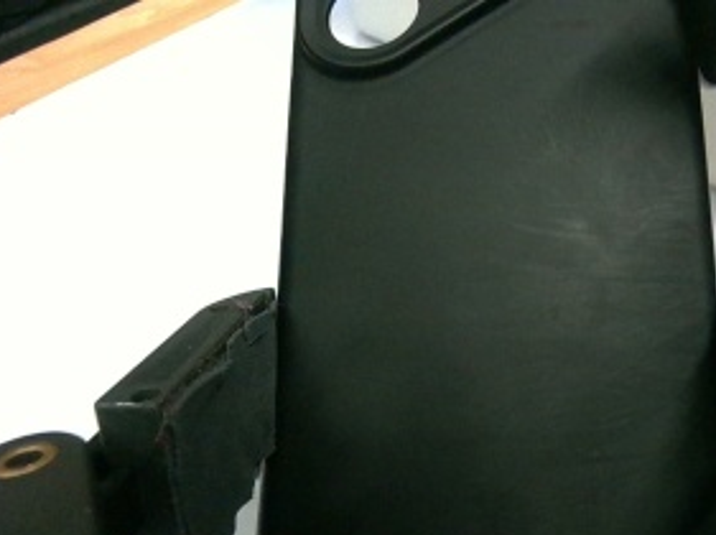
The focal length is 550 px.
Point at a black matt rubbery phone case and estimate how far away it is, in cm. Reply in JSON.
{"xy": [500, 472], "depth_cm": 7.9}
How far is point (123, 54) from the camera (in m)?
0.369
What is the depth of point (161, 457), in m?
0.060
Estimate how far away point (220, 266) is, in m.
0.240
